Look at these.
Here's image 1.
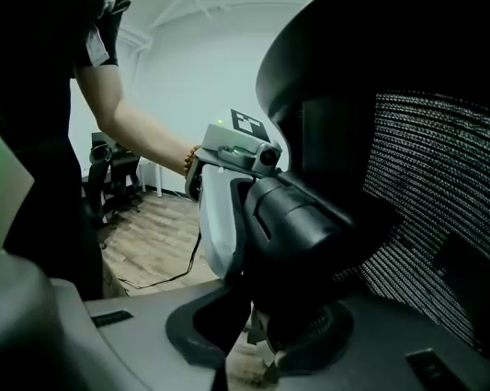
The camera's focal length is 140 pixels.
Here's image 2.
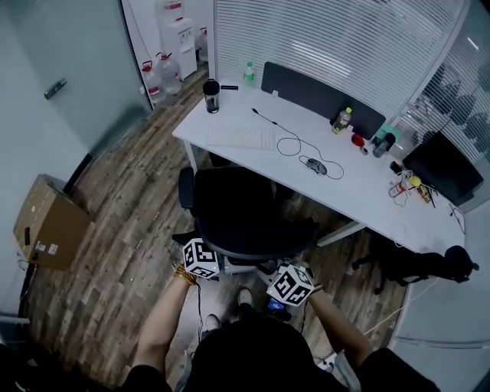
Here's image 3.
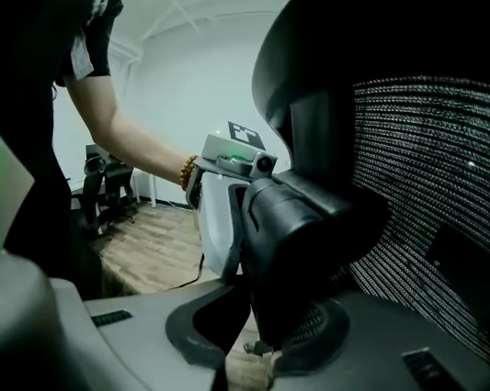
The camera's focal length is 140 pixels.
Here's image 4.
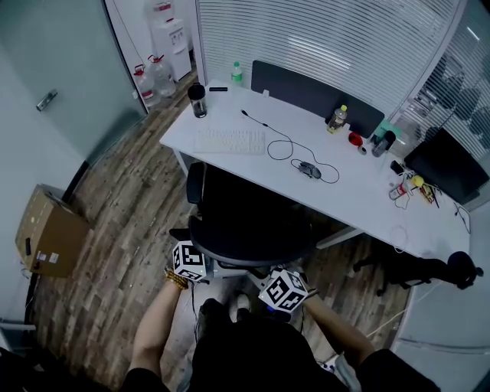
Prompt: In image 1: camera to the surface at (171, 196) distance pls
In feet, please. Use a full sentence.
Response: From where the picture was taken, the surface at (171, 196) is about 9 feet away.

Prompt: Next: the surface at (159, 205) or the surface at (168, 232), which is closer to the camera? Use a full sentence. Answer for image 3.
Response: Of the surface at (159, 205) and the surface at (168, 232), the shallower in depth is the surface at (168, 232).

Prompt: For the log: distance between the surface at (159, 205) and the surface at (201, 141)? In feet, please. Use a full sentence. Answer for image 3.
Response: A straight line from the surface at (159, 205) to the surface at (201, 141) would be 5 feet long.

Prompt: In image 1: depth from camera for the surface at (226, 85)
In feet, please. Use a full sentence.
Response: Along the camera's viewing axis, the surface at (226, 85) is 6 feet out.

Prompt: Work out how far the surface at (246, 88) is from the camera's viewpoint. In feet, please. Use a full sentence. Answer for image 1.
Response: The z-distance from the camera to the surface at (246, 88) is 6 feet.

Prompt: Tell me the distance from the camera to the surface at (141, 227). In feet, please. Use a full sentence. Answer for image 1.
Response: The depth of the surface at (141, 227) is 6 feet.

